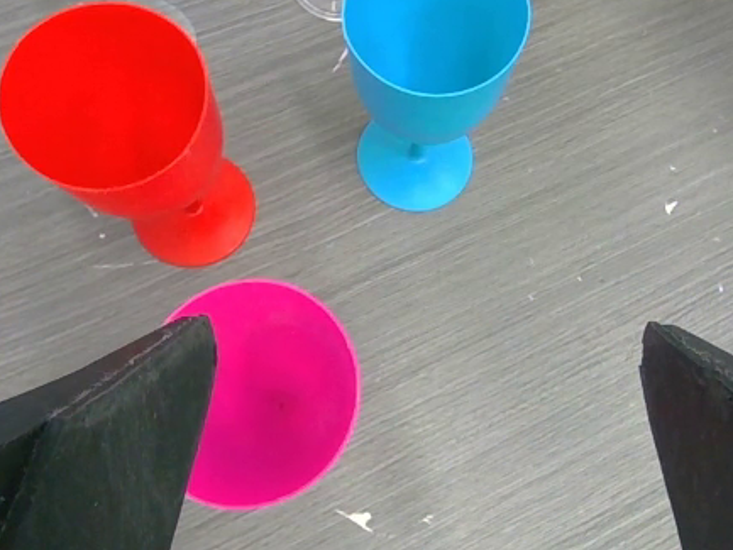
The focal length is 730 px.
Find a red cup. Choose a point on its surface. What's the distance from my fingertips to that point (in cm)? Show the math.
Where the fingertips would meet: at (422, 334), depth ≈ 14.9 cm
Red cup: at (112, 127), depth ≈ 36.3 cm
Ahead = object depth - fingertip depth = 36.3 - 14.9 = 21.4 cm
Right of the fingertips ≈ -15.9 cm
Down from the fingertips ≈ -7.6 cm
Distance = √(ahead² + right² + down²) = √(21.4² + (-15.9)² + (-7.6)²) = 27.7 cm
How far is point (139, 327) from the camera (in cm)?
43.1
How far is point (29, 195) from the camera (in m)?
0.45
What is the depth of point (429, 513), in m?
0.42
